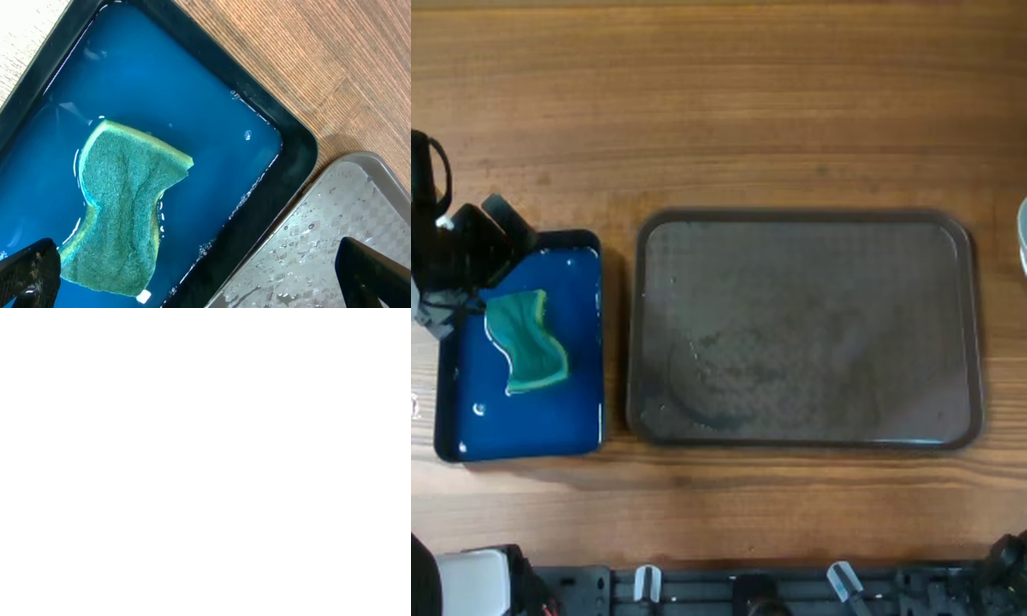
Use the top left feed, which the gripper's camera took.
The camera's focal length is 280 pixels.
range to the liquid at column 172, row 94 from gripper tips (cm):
12.9
